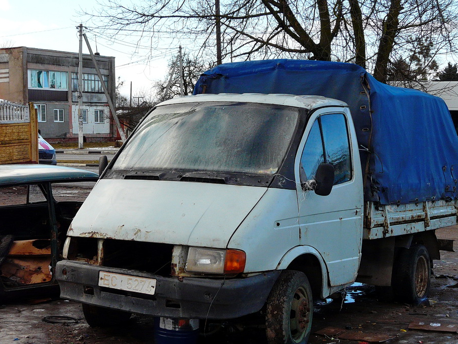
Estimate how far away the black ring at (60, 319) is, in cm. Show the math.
Edge pixels: (42, 320), (78, 319)
Actual size ≈ 34.7 cm
Size in the image = √((78 - 42)² + (320 - 319)²) = 36 px
Focal length ≈ 720 px
Depth = focal length · actual size / size in the image = 720 · 34.7 / 36 = 694.0 cm
